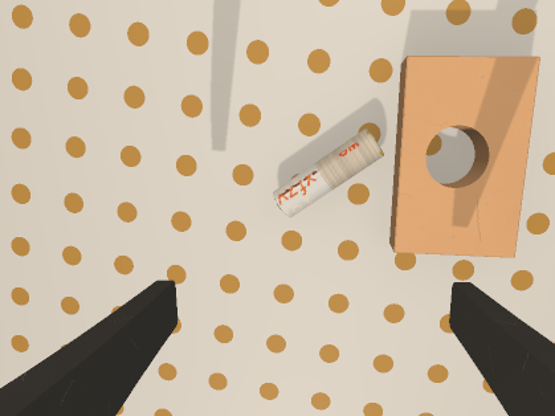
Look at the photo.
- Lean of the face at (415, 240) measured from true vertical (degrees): 90
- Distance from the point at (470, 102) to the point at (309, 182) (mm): 72
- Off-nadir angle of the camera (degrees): 13
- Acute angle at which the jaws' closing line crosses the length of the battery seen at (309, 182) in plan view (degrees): 34
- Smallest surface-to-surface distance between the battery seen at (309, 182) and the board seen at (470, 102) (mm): 6
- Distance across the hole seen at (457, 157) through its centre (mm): 25
